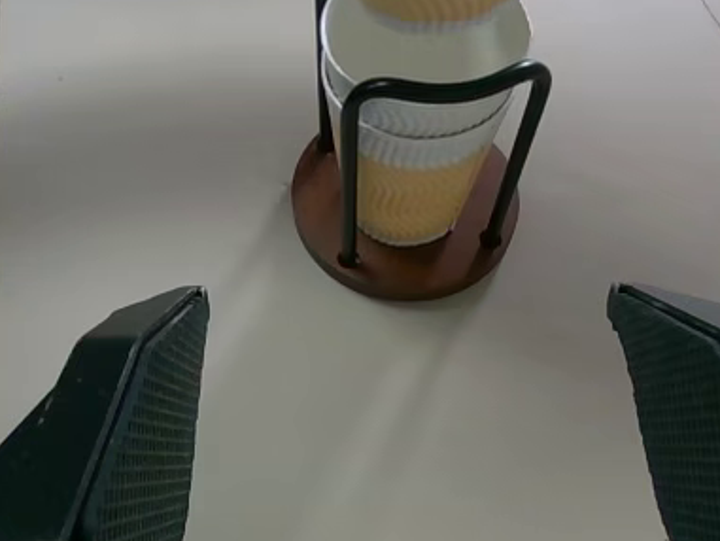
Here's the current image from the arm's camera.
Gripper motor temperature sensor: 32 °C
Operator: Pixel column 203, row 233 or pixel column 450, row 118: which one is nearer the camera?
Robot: Between pixel column 203, row 233 and pixel column 450, row 118, the lens is nearest to pixel column 450, row 118.
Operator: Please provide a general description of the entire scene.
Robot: The photograph shows stacked paper cups with white and tan colouring, held in a holder with a round brown base and dark metal rods. The holder stands on a plain, pale surface. Two dark gripper fingers with textured inner faces are visible at the lower left and right edges.
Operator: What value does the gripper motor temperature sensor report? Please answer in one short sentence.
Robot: The gripper motor temperature sensor reports 32 °C.
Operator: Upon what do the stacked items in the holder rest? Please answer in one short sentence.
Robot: The stacked cups rest on the round brown base of the holder.
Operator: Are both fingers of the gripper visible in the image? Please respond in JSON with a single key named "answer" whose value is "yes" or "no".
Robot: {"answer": "yes"}
